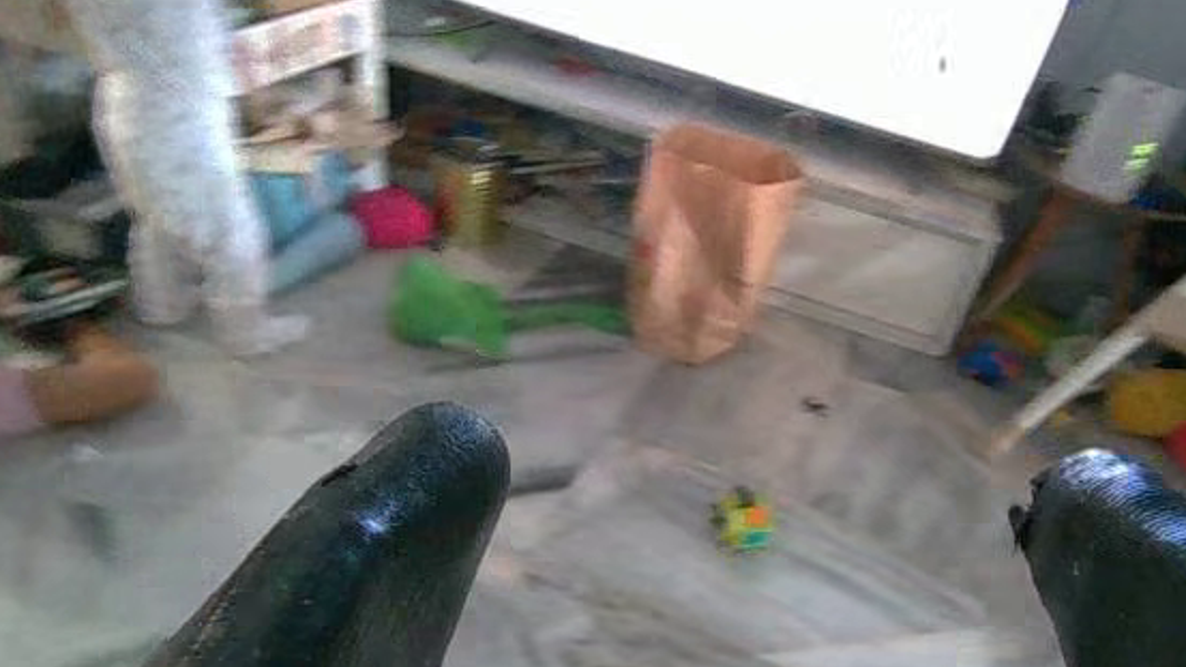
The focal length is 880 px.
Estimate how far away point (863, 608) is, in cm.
117.9
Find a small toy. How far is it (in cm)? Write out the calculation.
Location: (740, 520)
Edge pixels: (737, 487), (744, 551)
Size in pixels = √((744 − 737)² + (551 − 487)²) = 64 px
Real size ≈ 8.9 cm
Depth = focal length × real size / size in pixels = 880 × 8.9 / 64 = 122.4 cm
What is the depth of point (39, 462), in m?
1.100
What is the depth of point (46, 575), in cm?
97.4
